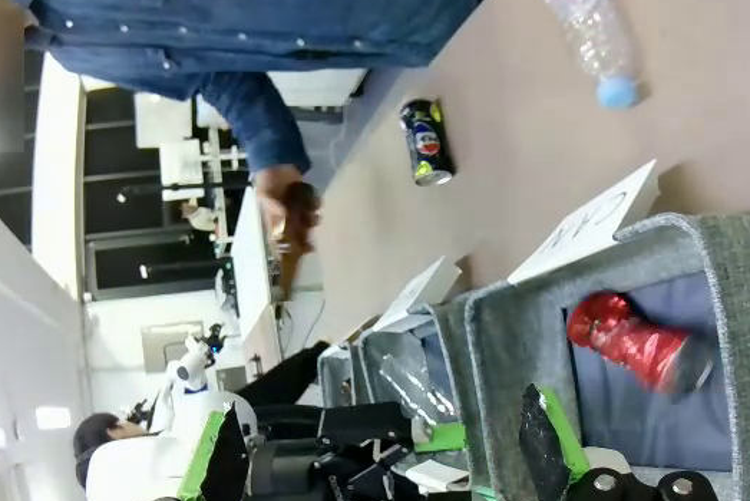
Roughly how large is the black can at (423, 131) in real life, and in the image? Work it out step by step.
True span ≈ 12.1 cm
Edge pixels: (415, 99), (437, 184)
Apparent span = √((437 - 415)² + (184 - 99)²) = 88 px
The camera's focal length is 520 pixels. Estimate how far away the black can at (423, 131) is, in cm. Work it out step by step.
Depth = focal length · true span / apparent span = 520 · 12.1 / 88 = 71.5 cm
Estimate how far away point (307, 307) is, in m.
3.225
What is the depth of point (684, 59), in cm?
32.3
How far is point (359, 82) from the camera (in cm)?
324.1
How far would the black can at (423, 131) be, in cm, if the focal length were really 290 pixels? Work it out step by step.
Depth = focal length · true span / apparent span = 290 · 12.1 / 88 = 39.9 cm
